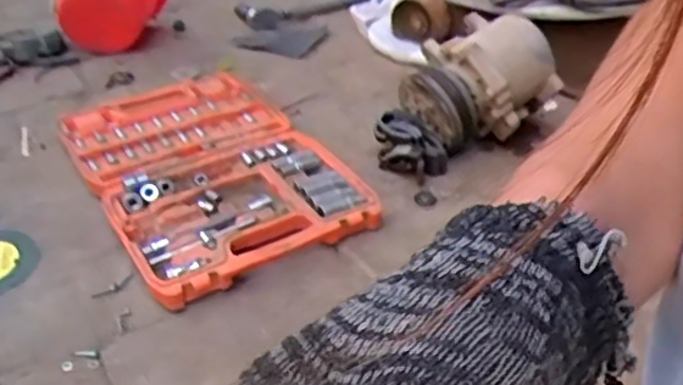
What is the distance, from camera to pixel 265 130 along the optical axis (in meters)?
0.865

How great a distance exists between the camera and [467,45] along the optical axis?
2.730 ft

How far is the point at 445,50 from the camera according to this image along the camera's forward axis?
84.6 centimetres

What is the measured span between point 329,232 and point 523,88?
1.005 ft

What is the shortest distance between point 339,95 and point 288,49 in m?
0.189

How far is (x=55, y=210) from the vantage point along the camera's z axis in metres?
0.792

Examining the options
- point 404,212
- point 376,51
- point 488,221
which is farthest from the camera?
point 376,51

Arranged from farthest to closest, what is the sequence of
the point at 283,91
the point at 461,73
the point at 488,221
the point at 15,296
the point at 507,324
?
the point at 283,91
the point at 461,73
the point at 15,296
the point at 488,221
the point at 507,324

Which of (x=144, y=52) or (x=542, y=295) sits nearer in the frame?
(x=542, y=295)

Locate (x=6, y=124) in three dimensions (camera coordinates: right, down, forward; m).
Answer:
(-0.439, -0.089, 0.944)

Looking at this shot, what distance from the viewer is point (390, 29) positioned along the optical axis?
3.706ft

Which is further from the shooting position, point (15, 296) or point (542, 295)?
point (15, 296)

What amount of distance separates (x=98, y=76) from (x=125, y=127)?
20.6 centimetres

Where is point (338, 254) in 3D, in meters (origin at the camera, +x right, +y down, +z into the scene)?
(-0.003, 0.060, 0.698)

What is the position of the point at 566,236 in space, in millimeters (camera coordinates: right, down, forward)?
(58, 11, 185)

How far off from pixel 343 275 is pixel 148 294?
183 mm

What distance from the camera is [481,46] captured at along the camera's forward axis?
83.2cm

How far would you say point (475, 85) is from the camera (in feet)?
2.691

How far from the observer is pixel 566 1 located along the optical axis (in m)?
1.027

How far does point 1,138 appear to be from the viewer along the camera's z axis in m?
0.915

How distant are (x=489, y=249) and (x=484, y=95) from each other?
662 mm

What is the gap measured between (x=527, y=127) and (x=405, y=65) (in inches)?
10.32
